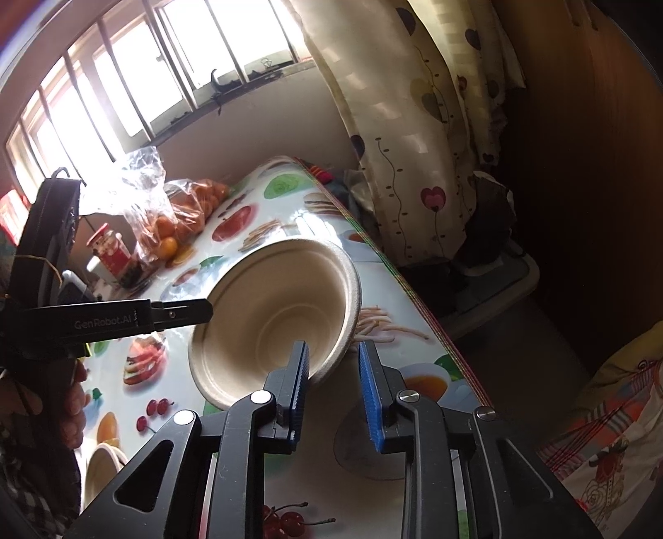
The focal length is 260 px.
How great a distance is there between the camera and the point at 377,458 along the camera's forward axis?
117 millimetres

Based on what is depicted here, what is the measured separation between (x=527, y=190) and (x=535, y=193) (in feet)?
0.109

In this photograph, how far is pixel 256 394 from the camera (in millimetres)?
77

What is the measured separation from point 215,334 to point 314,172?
18.06 inches

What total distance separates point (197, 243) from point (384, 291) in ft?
1.163

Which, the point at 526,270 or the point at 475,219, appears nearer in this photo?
the point at 475,219

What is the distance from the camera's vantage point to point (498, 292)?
496 mm

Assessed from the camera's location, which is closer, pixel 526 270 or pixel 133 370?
pixel 133 370

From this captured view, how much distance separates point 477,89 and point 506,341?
2.373ft

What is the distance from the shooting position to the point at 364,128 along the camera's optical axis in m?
0.352

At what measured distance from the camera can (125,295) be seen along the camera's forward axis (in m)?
0.390

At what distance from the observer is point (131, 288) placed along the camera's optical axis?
0.398 m

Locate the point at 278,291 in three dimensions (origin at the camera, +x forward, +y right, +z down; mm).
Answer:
(202, -42, 8)

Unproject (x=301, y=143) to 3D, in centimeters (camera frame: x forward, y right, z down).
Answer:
(57.9, -7.5, -35.0)

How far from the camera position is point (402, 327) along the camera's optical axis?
0.169m

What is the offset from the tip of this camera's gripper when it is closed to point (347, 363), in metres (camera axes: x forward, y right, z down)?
(0.036, 0.010, 0.019)

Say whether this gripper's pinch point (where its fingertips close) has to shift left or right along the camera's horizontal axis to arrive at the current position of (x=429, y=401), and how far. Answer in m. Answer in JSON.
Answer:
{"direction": "right", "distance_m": 0.031}

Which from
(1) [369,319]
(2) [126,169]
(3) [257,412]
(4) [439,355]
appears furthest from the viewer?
(2) [126,169]

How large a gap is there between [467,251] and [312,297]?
1.456 feet

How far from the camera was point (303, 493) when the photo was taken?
114 mm

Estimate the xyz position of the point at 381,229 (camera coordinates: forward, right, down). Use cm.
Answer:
(43.7, 8.8, -9.0)

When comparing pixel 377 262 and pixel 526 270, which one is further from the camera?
pixel 526 270

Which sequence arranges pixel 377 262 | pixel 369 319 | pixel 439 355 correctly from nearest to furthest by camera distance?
1. pixel 439 355
2. pixel 369 319
3. pixel 377 262

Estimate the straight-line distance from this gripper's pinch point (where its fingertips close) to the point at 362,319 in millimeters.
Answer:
58

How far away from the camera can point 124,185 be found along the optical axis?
0.373m

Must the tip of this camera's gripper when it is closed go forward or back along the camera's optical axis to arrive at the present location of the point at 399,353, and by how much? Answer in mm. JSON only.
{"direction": "forward", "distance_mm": 27}

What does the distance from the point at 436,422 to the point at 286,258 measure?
6.23 inches
